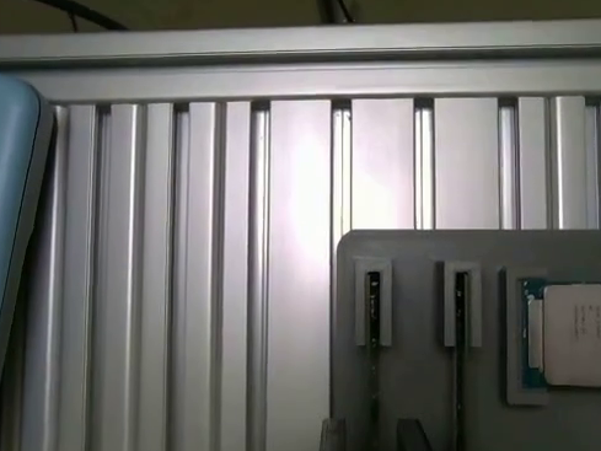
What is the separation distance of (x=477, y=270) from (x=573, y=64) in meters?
0.12

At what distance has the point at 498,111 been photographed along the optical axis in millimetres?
224

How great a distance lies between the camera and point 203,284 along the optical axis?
22.7cm

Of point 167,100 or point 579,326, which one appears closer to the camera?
point 579,326

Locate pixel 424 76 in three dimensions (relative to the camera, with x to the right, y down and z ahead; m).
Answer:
(0.059, -0.070, 0.228)

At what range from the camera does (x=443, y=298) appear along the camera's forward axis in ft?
0.69

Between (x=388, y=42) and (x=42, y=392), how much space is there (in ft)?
0.76

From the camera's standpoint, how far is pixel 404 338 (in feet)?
0.69

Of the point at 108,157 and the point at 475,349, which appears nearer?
the point at 475,349

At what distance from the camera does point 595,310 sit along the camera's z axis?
18.9 cm

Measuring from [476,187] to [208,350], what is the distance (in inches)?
5.70

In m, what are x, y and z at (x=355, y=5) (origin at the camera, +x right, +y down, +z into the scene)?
(0.119, -0.468, 1.046)

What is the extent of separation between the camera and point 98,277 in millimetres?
233

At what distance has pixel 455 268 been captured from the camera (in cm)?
19.0

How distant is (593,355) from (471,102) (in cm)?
12.4

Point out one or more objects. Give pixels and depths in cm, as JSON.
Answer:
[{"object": "ram", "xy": [374, 368], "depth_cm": 20.9}, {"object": "processor chip", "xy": [586, 334], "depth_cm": 18.8}, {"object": "grey fixture block", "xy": [434, 257], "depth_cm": 21.3}]

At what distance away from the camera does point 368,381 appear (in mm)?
209

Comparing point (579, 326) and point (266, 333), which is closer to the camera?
point (579, 326)
